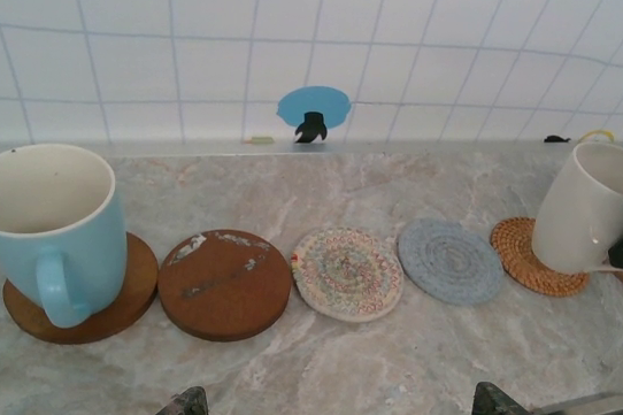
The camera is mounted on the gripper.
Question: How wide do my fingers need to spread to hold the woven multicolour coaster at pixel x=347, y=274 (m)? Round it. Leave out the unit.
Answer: 0.10

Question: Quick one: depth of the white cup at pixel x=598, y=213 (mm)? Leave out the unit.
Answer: 355

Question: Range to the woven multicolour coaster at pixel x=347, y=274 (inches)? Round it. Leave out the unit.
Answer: 16

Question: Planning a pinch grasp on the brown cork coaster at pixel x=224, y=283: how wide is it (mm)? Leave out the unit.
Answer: 106

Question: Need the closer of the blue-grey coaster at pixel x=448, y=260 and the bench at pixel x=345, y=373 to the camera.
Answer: bench

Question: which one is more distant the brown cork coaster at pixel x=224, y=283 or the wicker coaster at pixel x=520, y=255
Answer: wicker coaster

